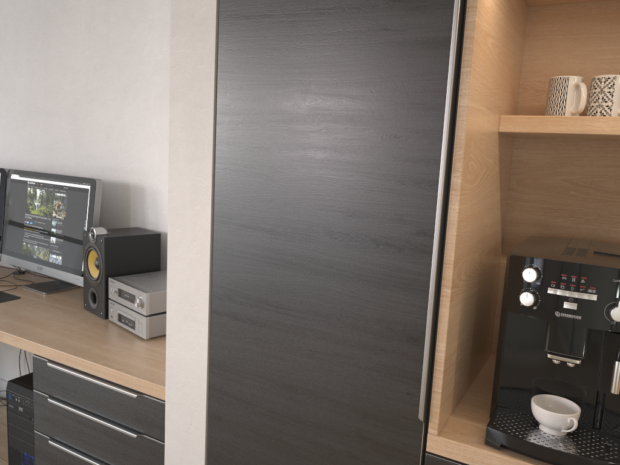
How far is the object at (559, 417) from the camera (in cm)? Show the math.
Opposite edges: (531, 411), (580, 411)
Real size ≈ 10.3 cm
Size in the image = 580 − 531 = 49 px
Focal length ≈ 540 px
Distance = focal length × real size / size in the image = 540 × 10.3 / 49 = 113.5 cm
